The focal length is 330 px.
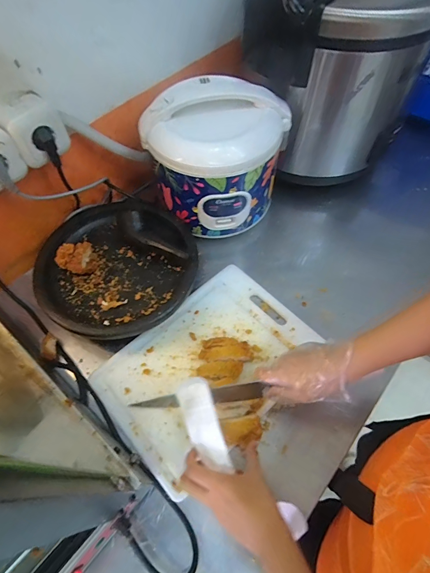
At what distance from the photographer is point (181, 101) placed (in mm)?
558

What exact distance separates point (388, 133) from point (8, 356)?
2.585 feet

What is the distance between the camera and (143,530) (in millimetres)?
458

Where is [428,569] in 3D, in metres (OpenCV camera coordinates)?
(0.125, 0.166, 0.193)

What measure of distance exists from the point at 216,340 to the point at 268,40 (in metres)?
0.51

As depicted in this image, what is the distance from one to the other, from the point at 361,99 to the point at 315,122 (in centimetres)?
8.7

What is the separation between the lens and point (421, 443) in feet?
0.98

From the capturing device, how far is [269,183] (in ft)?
2.10

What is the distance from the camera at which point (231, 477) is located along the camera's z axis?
1.363 ft

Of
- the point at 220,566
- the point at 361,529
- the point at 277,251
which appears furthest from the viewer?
the point at 277,251

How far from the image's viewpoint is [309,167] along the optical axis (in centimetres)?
72.7

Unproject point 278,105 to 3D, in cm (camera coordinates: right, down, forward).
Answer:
(11.2, -32.0, 58.1)

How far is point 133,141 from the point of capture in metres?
0.66

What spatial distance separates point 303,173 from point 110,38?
1.483 ft

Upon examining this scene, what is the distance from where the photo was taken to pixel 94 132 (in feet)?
1.89

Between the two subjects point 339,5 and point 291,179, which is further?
point 291,179

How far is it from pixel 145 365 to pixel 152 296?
121mm

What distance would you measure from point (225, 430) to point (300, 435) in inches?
4.84

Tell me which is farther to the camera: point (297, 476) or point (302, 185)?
point (302, 185)

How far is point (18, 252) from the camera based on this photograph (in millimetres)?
662

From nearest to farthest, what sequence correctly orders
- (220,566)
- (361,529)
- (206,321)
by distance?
(361,529)
(220,566)
(206,321)

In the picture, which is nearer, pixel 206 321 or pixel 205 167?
pixel 205 167

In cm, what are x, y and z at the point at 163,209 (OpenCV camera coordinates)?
(-10.5, -15.9, 67.7)
